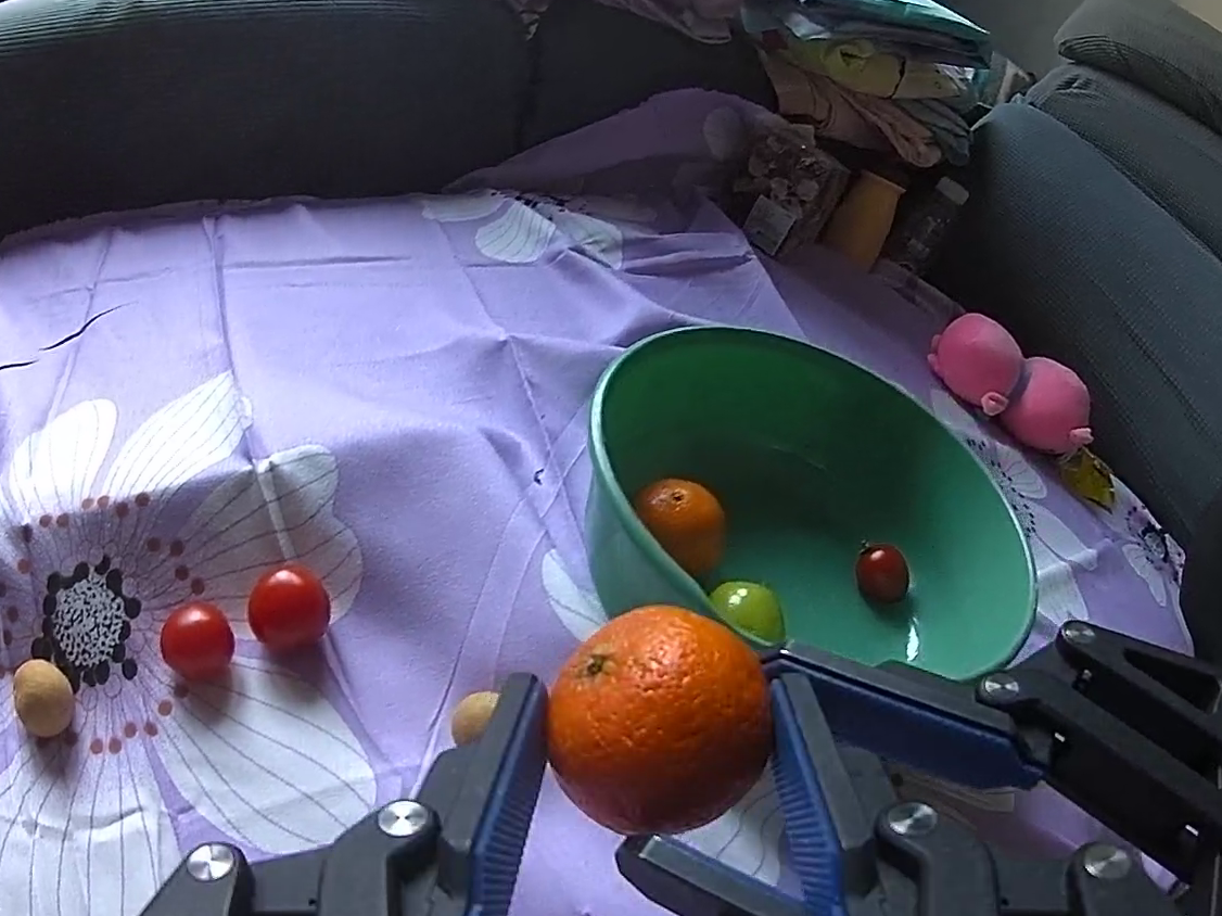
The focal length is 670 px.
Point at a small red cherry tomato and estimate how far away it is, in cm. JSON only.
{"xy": [287, 602], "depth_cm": 20.7}
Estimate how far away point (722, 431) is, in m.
0.350
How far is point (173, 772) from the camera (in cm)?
17.1
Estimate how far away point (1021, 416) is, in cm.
57.3
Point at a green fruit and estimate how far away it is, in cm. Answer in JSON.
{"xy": [758, 607], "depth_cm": 26.4}
